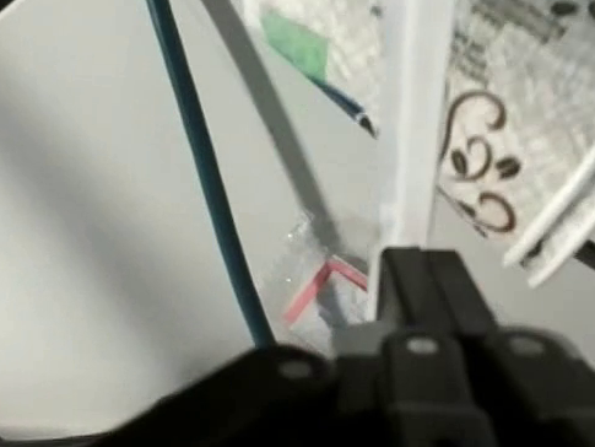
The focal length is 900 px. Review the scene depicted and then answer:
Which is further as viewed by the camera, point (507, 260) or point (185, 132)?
point (185, 132)

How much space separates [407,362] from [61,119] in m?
0.304

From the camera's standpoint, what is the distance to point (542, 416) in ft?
0.359

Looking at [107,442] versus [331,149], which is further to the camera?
[331,149]

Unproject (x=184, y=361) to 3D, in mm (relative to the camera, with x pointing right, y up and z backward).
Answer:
(-55, -66, -432)

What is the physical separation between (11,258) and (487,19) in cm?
28.9

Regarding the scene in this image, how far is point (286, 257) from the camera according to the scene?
15.02 inches

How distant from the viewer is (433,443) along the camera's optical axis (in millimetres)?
99

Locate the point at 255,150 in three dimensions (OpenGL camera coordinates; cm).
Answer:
(-1.7, 3.0, -36.6)

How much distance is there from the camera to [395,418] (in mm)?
105

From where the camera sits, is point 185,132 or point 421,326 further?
point 185,132

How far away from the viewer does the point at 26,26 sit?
0.381 metres

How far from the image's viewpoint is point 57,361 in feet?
1.519

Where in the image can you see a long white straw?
(427, 4)

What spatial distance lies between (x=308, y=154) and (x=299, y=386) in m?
0.247

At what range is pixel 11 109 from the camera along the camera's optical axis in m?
0.404

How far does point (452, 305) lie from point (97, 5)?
0.867 feet

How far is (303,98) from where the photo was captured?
350mm
